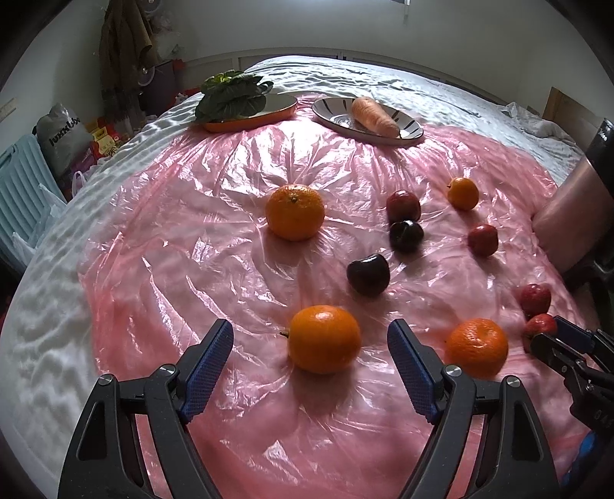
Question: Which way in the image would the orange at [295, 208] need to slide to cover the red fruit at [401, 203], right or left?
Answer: right

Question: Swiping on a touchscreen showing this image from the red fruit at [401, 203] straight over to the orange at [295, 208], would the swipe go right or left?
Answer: left

